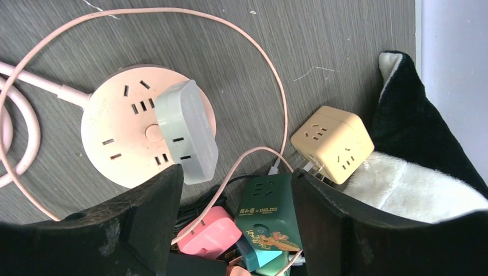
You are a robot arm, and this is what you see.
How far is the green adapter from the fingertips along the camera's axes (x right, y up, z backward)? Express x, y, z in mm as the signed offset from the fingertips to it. 24, -52, -73
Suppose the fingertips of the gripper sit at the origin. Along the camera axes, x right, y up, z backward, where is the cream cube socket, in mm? 90, 19, -90
